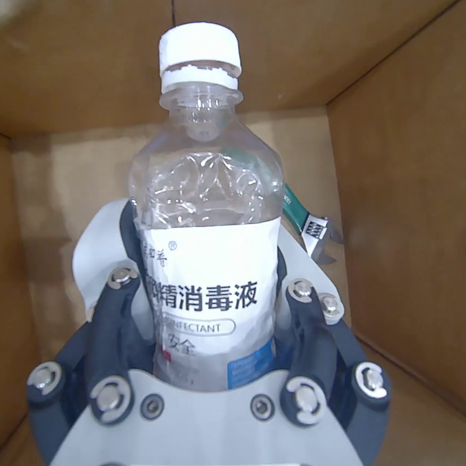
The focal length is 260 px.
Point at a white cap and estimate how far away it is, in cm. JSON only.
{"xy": [189, 42], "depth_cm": 8.6}
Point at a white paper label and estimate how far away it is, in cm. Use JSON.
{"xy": [222, 292], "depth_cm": 8.5}
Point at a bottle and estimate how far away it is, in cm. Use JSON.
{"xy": [205, 185], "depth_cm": 7.9}
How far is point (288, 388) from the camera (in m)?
0.064
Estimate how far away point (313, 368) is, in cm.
6.9
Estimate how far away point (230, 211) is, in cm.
8.0
